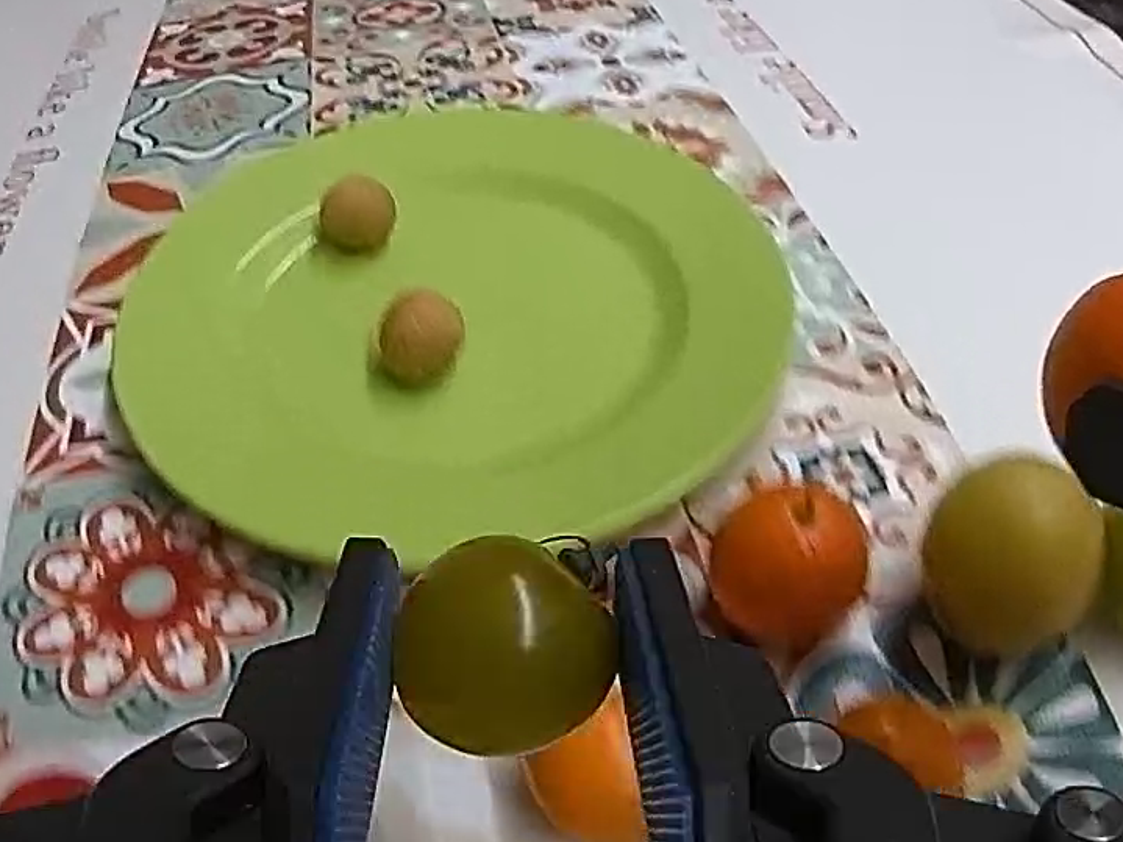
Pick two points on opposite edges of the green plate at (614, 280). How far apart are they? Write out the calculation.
Real span ≈ 21.7 cm
Opposite edges: (111, 388), (788, 278)
Span in pixels = √((788 − 111)² + (388 − 278)²) = 686 px
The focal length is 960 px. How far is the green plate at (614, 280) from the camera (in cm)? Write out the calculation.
Depth = focal length × real span / span in pixels = 960 × 21.7 / 686 = 30.4 cm
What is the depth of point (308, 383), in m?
0.299
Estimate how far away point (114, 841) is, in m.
0.064
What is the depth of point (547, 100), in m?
0.441
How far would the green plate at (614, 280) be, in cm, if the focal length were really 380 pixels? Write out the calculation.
Depth = focal length × real span / span in pixels = 380 × 21.7 / 686 = 12.0 cm
